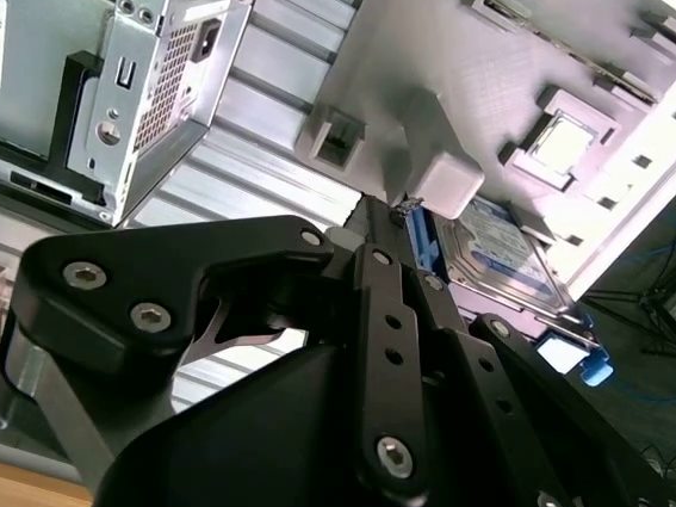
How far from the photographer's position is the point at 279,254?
4.14 inches

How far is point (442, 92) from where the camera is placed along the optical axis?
33.6cm

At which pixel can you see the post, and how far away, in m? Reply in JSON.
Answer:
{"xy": [445, 180], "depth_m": 0.222}

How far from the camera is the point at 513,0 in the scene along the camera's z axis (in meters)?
0.28

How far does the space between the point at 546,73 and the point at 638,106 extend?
0.208 feet

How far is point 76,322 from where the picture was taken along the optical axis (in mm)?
67

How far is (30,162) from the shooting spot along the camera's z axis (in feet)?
0.68

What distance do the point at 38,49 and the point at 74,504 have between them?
0.91 metres

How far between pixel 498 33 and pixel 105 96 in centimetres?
25.3

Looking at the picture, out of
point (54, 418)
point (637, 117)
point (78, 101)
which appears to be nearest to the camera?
point (54, 418)

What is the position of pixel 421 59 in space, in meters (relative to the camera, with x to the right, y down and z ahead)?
(0.058, -0.134, 0.325)

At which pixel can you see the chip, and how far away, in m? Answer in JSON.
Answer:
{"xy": [563, 140], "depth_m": 0.336}

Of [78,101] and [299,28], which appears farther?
[299,28]

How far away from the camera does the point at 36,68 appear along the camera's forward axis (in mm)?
190

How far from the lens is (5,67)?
0.626 ft

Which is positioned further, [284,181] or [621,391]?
[621,391]

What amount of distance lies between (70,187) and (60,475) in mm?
858

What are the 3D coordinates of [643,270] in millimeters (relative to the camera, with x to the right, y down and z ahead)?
(887, 49, 1351)

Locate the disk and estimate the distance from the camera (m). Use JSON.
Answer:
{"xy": [506, 251], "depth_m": 0.299}

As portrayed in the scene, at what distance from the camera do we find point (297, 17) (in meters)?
0.32

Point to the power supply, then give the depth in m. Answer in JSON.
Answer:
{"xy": [140, 79], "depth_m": 0.177}
